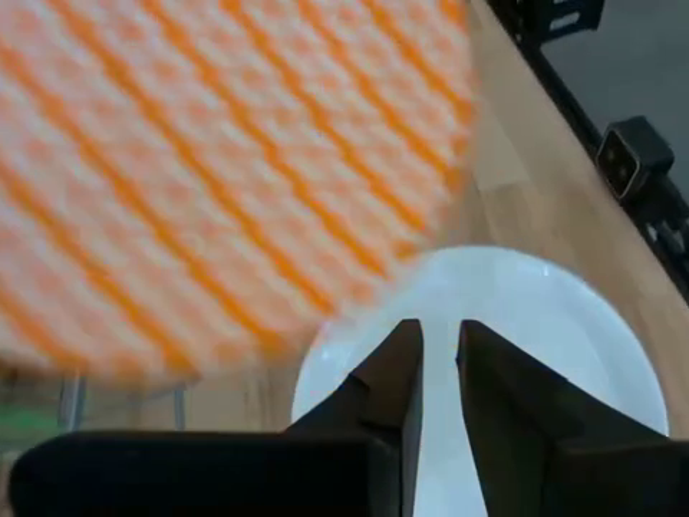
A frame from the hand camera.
What depth would a depth sensor at the camera report for the surface at <543, 229>? I need it in cm. Round it.
Answer: 36 centimetres
How long would a straight line from the surface at <589, 351> to the surface at <313, 348> be? I need it in cm. Round it.
Answer: 19 centimetres
The surface at <633, 109> — depth? I need it in cm. Round it.
Answer: 126 centimetres
Estimate the camera's range to the surface at <313, 348>. I need it in cm. Round it.
Answer: 33 centimetres
What depth does the camera see the surface at <487, 392> at? I need it in cm. Round it.
Answer: 8 centimetres
how far between the surface at <543, 229> and the surface at <625, 312>
I need it in cm. Round it.
Answer: 9 centimetres
Is distance camera to the surface at <589, 351> smaller than 40 centimetres?
Answer: yep
I want to know how far the surface at <625, 312> is from the camera. I need it in cm. Round it.
Answer: 32 centimetres
